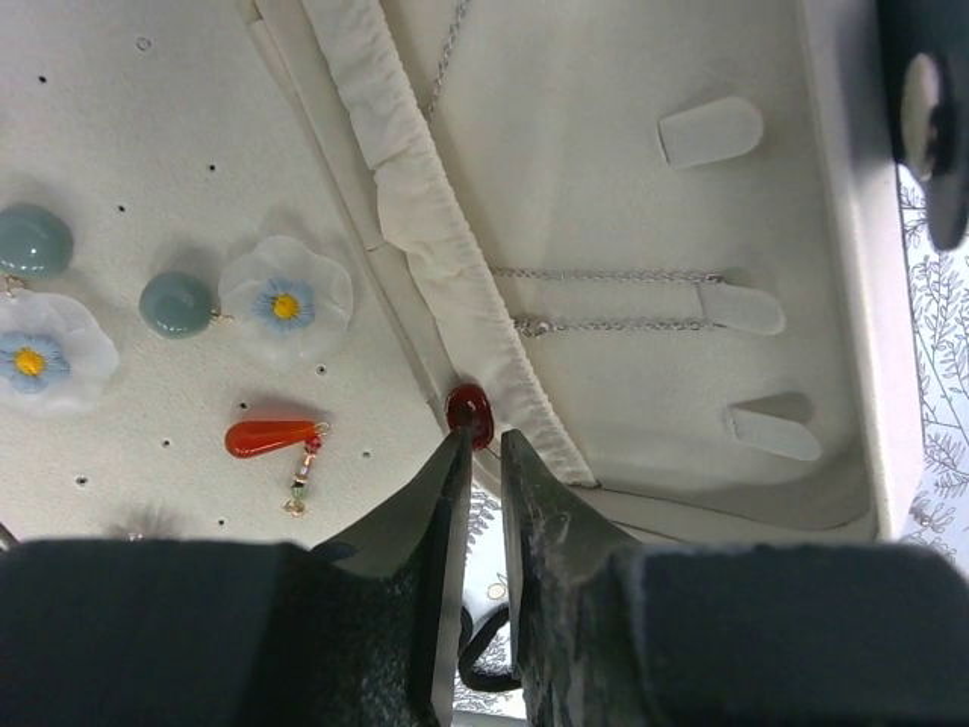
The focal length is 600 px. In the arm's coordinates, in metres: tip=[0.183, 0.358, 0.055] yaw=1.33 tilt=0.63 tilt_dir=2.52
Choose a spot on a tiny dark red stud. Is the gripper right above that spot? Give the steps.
Tiny dark red stud: at (465, 409)
Where the gripper would land: (480, 434)
Error right in the image ≈ -0.003 m
Error up in the image ≈ 0.007 m
Image right, in the arm's axes = (cos(yaw), sin(yaw)) = (cos(1.33), sin(1.33)) = (0.238, 0.971)
Image up, in the arm's axes = (-sin(yaw), cos(yaw)) = (-0.971, 0.238)
Move = error right × image right + error up × image up = -0.003 × (0.238, 0.971) + 0.007 × (-0.971, 0.238) = (-0.008, -0.001) m
Target = tip + move = (0.183, 0.358) + (-0.008, -0.001) = (0.175, 0.357) m
Length of the move = √((-0.008)² + (-0.001)²) = 0.008 m
Lined up (within 0.02 m)? 0.008 < 0.02, so yes
